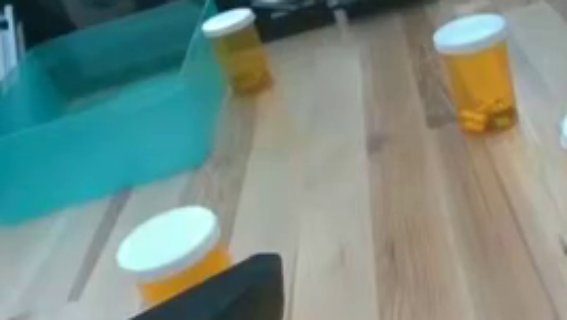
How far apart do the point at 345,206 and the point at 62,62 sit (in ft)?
1.434

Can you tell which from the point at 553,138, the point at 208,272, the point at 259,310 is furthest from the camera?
the point at 553,138

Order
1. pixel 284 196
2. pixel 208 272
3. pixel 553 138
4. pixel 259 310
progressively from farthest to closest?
pixel 284 196 > pixel 553 138 > pixel 208 272 > pixel 259 310

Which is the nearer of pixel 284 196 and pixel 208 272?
pixel 208 272

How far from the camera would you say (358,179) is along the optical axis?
435 mm

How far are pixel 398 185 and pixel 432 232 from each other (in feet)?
0.188

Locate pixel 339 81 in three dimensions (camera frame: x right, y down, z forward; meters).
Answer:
(0.050, -0.066, 0.584)

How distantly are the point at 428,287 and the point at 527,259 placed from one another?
1.97 inches

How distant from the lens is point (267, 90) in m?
0.619

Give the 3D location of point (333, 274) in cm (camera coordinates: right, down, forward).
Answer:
(2.7, 6.0, 36.1)

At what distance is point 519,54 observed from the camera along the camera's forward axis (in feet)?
1.674

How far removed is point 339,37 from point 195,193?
0.262 m

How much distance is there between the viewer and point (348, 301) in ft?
1.103

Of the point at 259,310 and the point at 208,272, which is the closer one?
the point at 259,310

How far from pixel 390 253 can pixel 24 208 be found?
0.298 meters

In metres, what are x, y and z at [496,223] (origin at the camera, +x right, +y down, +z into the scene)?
(0.112, 0.034, 0.346)

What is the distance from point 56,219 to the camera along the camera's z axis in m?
0.535

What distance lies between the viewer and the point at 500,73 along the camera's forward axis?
40.8cm

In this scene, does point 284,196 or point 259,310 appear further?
point 284,196

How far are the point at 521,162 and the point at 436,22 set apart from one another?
0.277 metres

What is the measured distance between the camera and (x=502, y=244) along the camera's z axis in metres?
0.329

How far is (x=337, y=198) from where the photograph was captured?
1.390ft

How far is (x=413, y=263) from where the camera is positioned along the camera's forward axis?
34.2 cm
